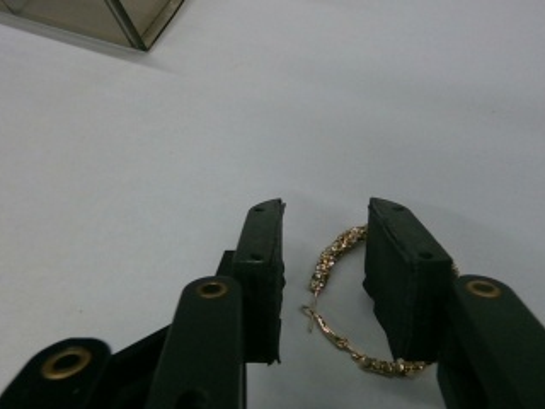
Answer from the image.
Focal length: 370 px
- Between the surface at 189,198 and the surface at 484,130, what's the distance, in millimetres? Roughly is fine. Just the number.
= 108
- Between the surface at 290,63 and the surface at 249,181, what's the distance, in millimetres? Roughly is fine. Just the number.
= 57
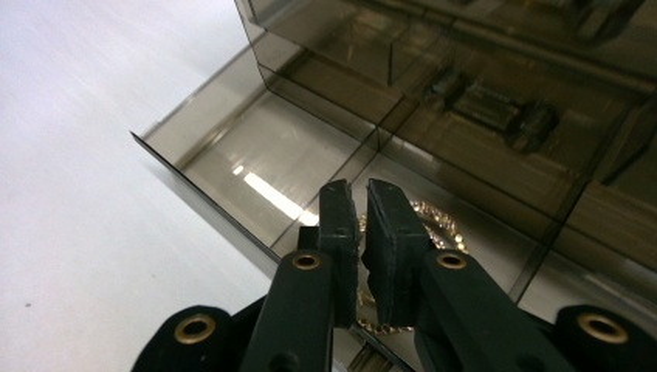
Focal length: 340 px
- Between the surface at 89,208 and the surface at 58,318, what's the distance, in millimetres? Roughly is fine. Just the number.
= 51
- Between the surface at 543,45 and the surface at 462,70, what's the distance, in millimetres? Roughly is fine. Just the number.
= 22
